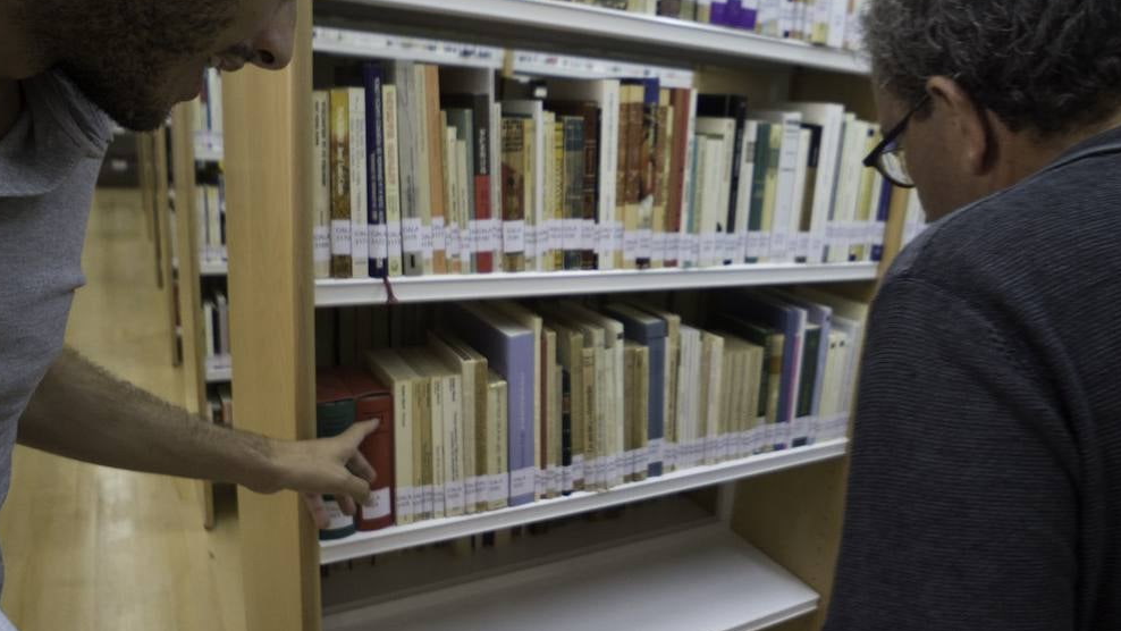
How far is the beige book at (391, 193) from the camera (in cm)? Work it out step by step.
Opposite edges: (390, 83), (395, 277)
Real size ≈ 26.2 cm
Apparent size = sqrt((395 - 390)^2 + (277 - 83)^2) = 194 px
Focal length ≈ 730 px
Distance = focal length * real size / apparent size = 730 * 26.2 / 194 = 98.6 cm
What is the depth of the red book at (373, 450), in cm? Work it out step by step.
Opposite edges: (363, 372), (381, 528)
Real size ≈ 23.1 cm
Apparent size = sqrt((381 - 363)^2 + (528 - 372)^2) = 157 px
Distance = focal length * real size / apparent size = 730 * 23.1 / 157 = 107.4 cm
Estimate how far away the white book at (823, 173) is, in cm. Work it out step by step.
Opposite edges: (814, 103), (821, 261)
Real size ≈ 30.4 cm
Apparent size = sqrt((821 - 814)^2 + (261 - 103)^2) = 158 px
Distance = focal length * real size / apparent size = 730 * 30.4 / 158 = 140.5 cm
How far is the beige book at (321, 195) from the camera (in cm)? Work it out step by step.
Opposite edges: (321, 90), (321, 278)
Real size ≈ 24.4 cm
Apparent size = 278 - 90 = 188 px
Distance = focal length * real size / apparent size = 730 * 24.4 / 188 = 94.7 cm
